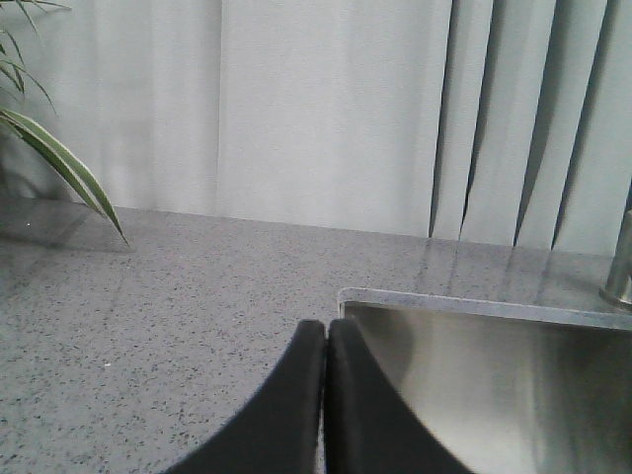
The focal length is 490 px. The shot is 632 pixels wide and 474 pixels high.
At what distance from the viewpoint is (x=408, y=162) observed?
0.60 m

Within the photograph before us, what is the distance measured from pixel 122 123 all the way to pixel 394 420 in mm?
594

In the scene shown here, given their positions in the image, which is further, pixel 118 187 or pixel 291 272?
pixel 118 187

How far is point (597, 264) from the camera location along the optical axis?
0.59 m

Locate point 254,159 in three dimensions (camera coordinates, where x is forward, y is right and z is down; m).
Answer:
(0.599, -0.064, -0.073)

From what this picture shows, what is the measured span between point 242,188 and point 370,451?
0.56 metres

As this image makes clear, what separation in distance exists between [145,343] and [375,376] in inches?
11.53

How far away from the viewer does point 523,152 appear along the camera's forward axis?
1.923 feet

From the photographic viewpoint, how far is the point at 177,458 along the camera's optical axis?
0.817 ft

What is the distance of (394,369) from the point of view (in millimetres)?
430

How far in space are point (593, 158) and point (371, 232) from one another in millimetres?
277

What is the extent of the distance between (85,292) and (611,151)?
0.59 metres

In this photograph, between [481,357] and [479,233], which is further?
[479,233]

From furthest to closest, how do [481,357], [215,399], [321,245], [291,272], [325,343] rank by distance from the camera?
[321,245] → [291,272] → [481,357] → [215,399] → [325,343]

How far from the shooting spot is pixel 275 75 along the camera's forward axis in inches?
22.49

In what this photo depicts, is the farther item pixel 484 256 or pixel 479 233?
pixel 479 233

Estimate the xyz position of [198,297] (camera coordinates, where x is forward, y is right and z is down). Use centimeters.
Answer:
(41.1, -9.0, 6.7)

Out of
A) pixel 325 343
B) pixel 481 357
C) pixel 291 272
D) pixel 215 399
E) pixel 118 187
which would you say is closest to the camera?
pixel 325 343

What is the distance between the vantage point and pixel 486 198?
0.61 meters

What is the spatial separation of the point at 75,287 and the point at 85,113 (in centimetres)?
27.5

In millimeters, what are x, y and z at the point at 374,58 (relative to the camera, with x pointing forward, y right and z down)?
(565, 80, -186)

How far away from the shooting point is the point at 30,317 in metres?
0.36

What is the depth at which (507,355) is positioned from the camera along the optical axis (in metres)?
0.43
